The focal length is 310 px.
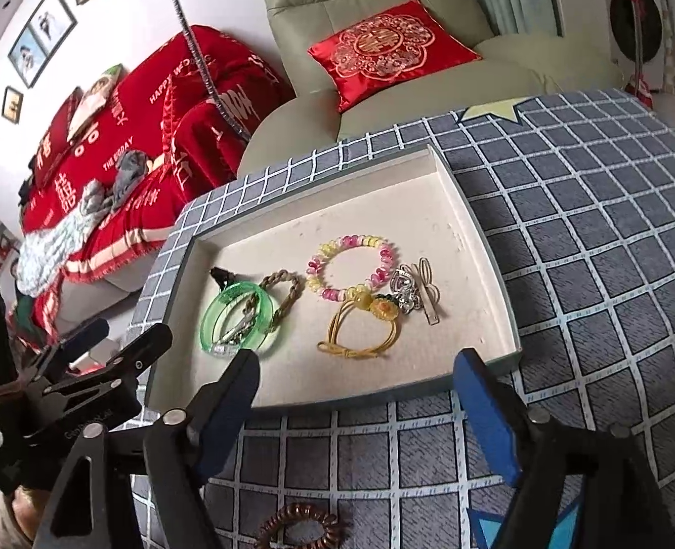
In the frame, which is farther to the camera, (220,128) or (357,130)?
(220,128)

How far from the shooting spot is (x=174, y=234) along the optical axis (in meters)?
0.45

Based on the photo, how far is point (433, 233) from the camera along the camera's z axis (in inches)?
9.46

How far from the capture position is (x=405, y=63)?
2.152 feet

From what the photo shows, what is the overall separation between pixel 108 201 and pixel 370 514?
176.7 centimetres

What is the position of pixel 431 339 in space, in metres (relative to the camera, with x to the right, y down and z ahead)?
(0.060, 0.042, 0.191)

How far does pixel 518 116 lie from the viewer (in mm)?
290

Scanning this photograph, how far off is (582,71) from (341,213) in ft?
2.16

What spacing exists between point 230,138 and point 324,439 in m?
0.84

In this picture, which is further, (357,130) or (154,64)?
(154,64)

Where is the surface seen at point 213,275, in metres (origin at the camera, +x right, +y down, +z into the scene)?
(-0.117, 0.001, 0.278)

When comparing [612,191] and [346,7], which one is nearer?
[612,191]

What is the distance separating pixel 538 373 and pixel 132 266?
4.660ft

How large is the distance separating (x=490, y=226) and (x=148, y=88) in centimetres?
166.4

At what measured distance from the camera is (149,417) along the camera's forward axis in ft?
0.84

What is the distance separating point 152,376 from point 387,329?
214mm

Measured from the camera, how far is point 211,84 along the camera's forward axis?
0.68m

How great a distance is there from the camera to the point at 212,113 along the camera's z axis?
2.539ft

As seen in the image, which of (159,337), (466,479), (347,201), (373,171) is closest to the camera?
(466,479)

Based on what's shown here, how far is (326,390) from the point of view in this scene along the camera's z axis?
0.652ft

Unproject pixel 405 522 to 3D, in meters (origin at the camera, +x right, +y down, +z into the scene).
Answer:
(0.035, 0.140, 0.131)

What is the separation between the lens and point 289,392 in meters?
0.21

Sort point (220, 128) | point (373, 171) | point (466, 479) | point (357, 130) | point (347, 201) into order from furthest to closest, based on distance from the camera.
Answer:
point (220, 128)
point (357, 130)
point (347, 201)
point (373, 171)
point (466, 479)
